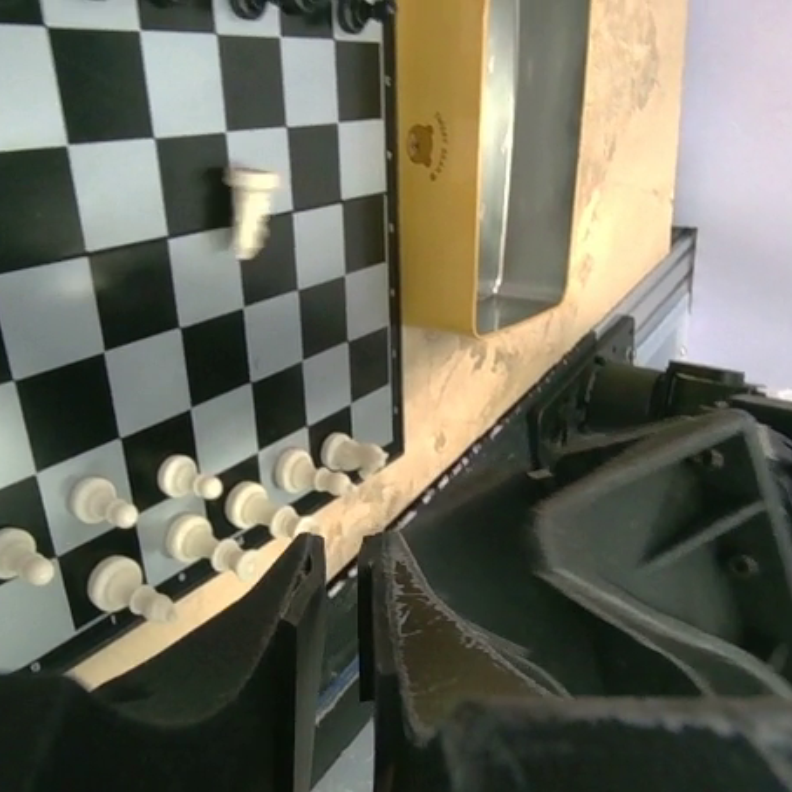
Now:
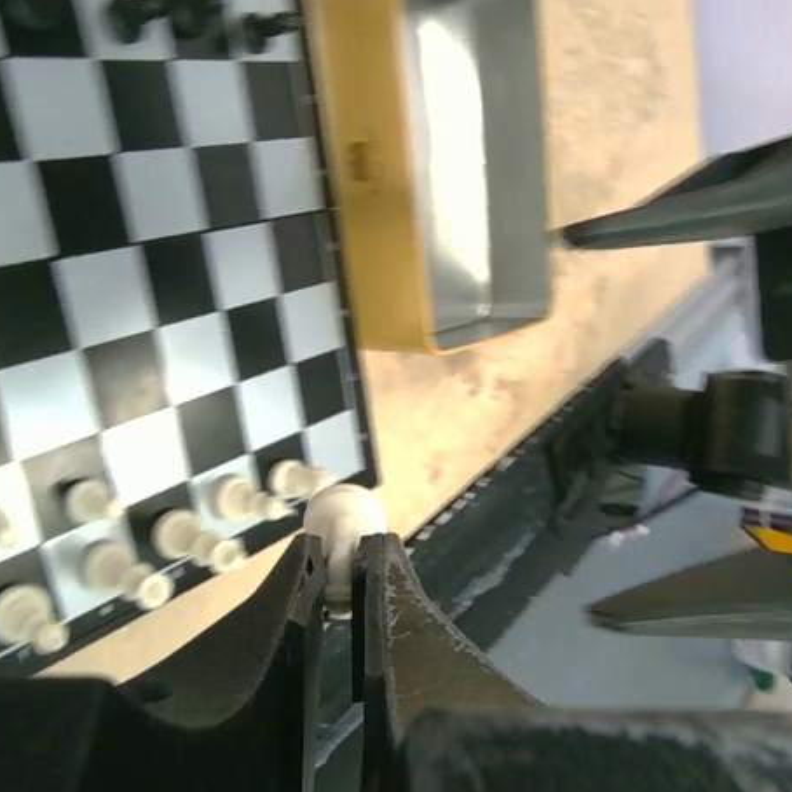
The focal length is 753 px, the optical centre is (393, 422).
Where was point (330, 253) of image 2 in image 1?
[389, 235]
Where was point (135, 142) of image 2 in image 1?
[241, 121]
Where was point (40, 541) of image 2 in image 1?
[136, 514]
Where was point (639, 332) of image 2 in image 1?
[610, 308]
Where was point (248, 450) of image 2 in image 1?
[306, 424]
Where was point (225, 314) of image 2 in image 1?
[299, 294]
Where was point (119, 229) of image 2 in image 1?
[222, 209]
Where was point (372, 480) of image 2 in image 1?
[398, 450]
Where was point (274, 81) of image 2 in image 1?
[362, 61]
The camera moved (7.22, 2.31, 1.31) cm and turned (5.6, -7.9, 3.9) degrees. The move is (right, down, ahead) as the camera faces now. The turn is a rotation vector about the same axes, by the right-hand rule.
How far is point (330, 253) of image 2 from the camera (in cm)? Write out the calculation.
Same point in image 1: (389, 235)
Lens distortion: small
With the camera's turn undone = (389, 235) rotated by (-5.6, 7.9, -3.9) degrees = (482, 308)
Disparity in x = 482 - 330 = 152 px
Pixels from centre = 482 - 393 = 89 px
Depth = (focal length × move right - pixels from centre × move ahead) / disparity = (753 × 7.22 - 89 × 1.31) / 152 = (5436.66 - 116.59) / 152 = 5320.07 / 152 = 35.0 cm
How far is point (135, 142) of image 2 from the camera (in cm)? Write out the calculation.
Same point in image 1: (241, 121)
Lens distortion: small
With the camera's turn undone = (241, 121) rotated by (-5.6, 7.9, -3.9) degrees = (333, 215)
Disparity in x = 333 - 135 = 198 px
Pixels from centre = 333 - 393 = -60 px
Depth = (focal length × move right - pixels from centre × move ahead) / disparity = (753 × 7.22 - (-60) × 1.31) / 198 = (5436.66 - (-78.6)) / 198 = 5515.26 / 198 = 27.9 cm
